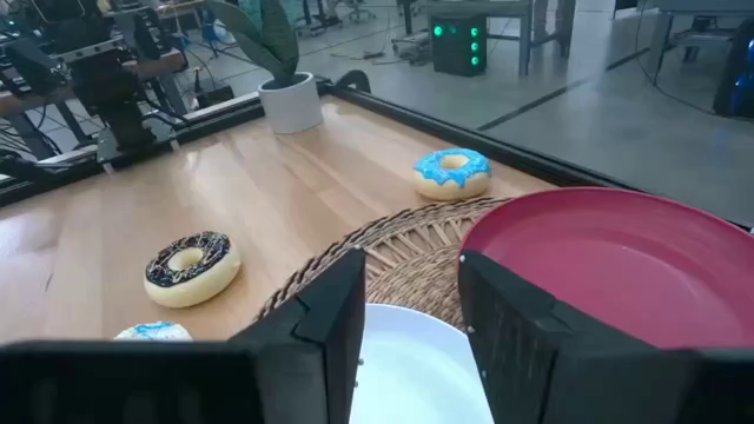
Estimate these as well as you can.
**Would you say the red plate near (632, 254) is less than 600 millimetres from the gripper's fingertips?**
Yes.

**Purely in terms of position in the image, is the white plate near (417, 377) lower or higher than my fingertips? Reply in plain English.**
In the image, the white plate near (417, 377) appears lower than the fingertips.

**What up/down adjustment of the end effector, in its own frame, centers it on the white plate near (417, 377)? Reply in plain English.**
The TCP, moving up or down in gripper coordinates to center on the white plate near (417, 377), needs to go 111 millimetres down.

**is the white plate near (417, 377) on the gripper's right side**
Yes.

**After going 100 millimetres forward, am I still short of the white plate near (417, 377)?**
No.

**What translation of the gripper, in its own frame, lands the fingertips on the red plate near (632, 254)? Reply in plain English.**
The fingertips will meet the red plate near (632, 254) after a gripper-frame move of 179 millimetres to the right, 74 millimetres down and 157 millimetres forward.

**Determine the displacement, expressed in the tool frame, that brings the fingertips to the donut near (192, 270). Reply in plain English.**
In the gripper's own frame, the offset from the fingertips to the donut near (192, 270) is 171 millimetres to the left, 108 millimetres down and 193 millimetres forward.

